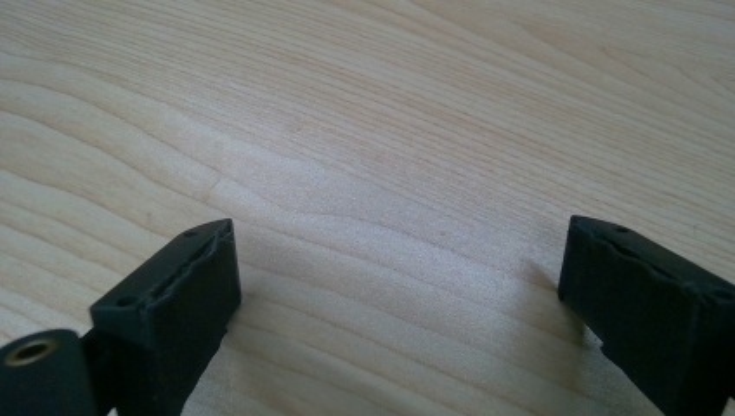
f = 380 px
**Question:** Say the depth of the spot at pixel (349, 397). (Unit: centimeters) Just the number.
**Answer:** 8.9

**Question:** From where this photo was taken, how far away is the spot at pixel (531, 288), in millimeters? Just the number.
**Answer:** 102

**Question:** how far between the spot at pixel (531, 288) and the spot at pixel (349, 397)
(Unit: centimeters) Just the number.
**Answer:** 5.6

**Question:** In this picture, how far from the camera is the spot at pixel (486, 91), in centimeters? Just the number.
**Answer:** 13.7

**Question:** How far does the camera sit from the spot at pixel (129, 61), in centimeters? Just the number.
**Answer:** 14.4

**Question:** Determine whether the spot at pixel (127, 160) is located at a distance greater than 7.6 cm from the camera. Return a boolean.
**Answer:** True

